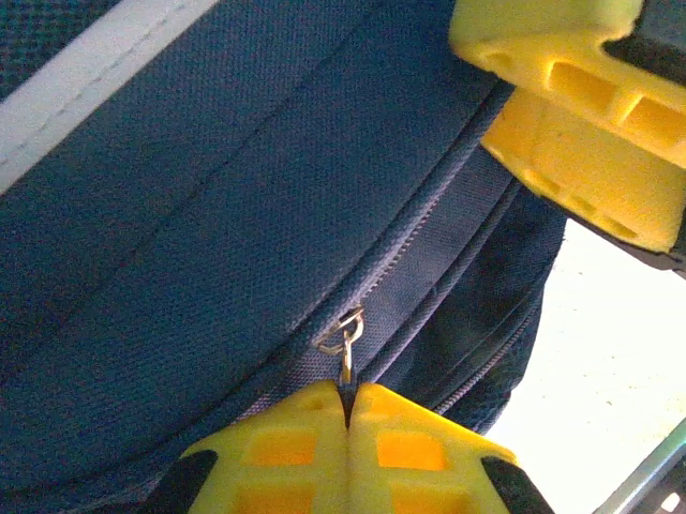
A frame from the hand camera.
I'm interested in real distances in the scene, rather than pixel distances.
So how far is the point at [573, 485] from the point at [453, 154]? About 10.6 inches
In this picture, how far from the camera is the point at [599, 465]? About 10.7 inches
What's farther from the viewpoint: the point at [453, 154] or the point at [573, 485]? The point at [573, 485]
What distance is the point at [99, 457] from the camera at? About 3.0 inches
